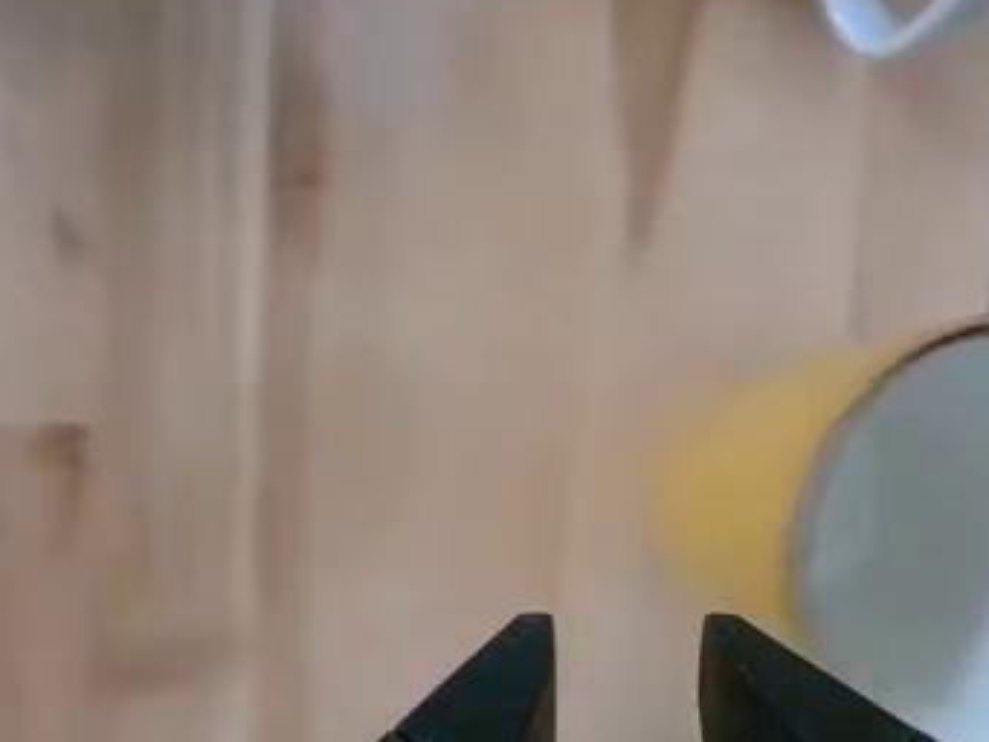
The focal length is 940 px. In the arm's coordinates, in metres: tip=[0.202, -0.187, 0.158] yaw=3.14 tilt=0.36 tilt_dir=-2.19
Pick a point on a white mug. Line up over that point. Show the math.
White mug: pixel (868, 24)
Going straight down, the gripper lands at: (466, 531)
Gap right in the picture ≈ 0.109 m
Gap up in the picture ≈ 0.141 m
Picture right, in the arm's axes = (cos(yaw), sin(yaw)) = (cos(3.14), sin(3.14)) = (-1.000, 0.002)
Picture up, in the arm's axes = (-sin(yaw), cos(yaw)) = (-0.002, -1.000)
Move = gap right · picture right + gap up · picture up = 0.109 · (-1.000, 0.002) + 0.141 · (-0.002, -1.000) = (-0.109, -0.141) m
Target = tip + move = (0.202, -0.187) + (-0.109, -0.141) = (0.093, -0.328) m
Length of the move = √((-0.109)² + (-0.141)²) = 0.178 m
Already lined up (within 0.02 m)? 0.178 ≥ 0.02, so no
